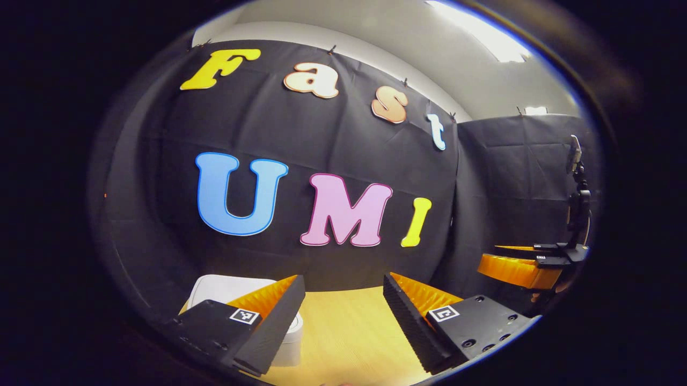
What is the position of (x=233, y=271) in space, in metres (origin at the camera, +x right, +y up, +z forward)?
(-0.460, -0.346, 0.548)

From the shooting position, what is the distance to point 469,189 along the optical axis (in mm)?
854

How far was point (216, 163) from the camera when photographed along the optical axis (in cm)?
45.3

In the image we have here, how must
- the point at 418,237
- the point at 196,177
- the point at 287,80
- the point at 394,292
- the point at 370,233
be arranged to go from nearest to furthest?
the point at 394,292 → the point at 196,177 → the point at 287,80 → the point at 370,233 → the point at 418,237

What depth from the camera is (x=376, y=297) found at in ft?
2.335

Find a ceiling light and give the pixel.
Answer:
(485,37)

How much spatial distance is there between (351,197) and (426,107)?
736mm

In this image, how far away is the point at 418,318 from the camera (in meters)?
0.064

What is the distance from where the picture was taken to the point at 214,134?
43.2 centimetres

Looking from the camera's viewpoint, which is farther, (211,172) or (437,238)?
(437,238)

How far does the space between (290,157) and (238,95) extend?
0.355 m

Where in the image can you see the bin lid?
[215,287]

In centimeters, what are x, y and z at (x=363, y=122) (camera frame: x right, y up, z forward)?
(8.0, 35.2, 64.0)

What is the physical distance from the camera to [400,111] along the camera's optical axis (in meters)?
0.709

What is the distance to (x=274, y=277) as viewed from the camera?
24.27 inches

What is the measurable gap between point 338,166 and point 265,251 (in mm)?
463

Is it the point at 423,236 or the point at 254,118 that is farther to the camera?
the point at 423,236

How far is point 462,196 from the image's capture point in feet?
2.873

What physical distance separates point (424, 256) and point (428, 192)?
0.431 m
